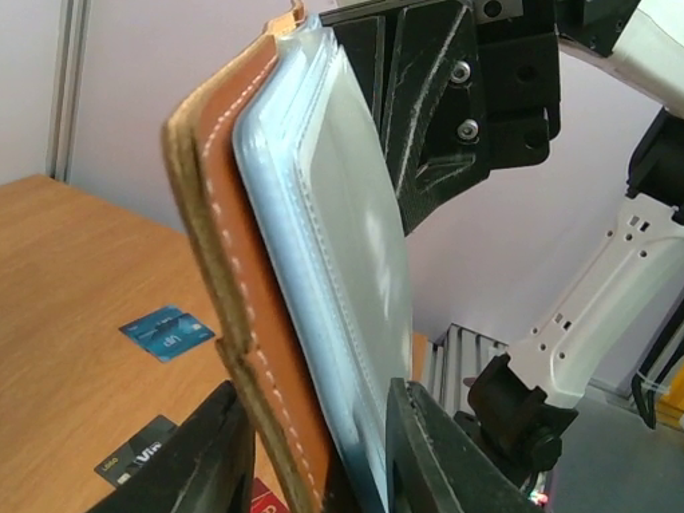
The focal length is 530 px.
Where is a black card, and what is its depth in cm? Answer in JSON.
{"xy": [123, 462], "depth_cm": 45.7}
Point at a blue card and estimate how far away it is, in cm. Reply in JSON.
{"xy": [167, 331], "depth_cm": 62.8}
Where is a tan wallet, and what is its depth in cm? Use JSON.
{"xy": [260, 351], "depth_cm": 6.8}
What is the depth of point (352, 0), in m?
0.192
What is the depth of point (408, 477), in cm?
7.4
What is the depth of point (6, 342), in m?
0.539
